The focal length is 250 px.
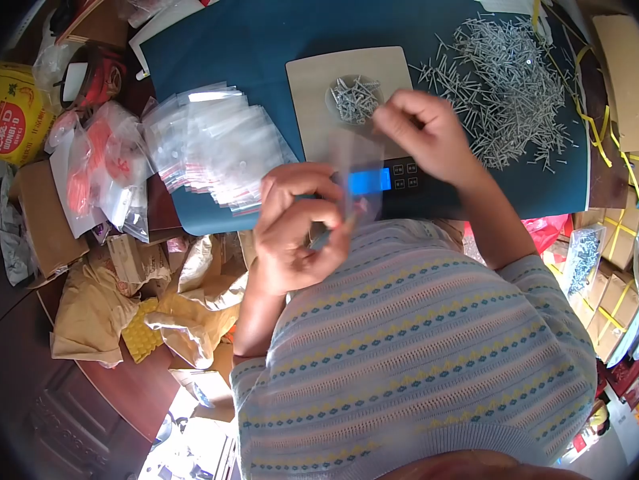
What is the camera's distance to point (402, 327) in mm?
178

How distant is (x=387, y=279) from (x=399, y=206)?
0.741 feet

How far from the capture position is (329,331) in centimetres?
20.0

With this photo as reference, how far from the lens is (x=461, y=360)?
0.145 m

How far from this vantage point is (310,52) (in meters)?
0.274

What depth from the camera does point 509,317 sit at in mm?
152

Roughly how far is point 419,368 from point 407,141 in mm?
184

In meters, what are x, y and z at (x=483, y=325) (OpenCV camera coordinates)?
(0.129, 0.068, 0.154)

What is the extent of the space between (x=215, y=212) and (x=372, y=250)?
26.0 cm

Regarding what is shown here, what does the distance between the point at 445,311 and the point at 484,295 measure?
4.0cm

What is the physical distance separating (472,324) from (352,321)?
101 millimetres

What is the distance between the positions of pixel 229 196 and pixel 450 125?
31.4 centimetres

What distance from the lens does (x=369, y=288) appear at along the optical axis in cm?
20.9

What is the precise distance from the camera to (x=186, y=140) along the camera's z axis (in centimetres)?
32.5

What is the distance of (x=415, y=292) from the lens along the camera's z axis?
7.48 inches

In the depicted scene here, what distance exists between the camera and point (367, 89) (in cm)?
25.3

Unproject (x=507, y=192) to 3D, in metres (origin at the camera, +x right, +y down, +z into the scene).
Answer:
(0.368, -0.094, 0.373)

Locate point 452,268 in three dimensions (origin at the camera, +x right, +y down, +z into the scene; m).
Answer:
(0.116, 0.025, 0.192)
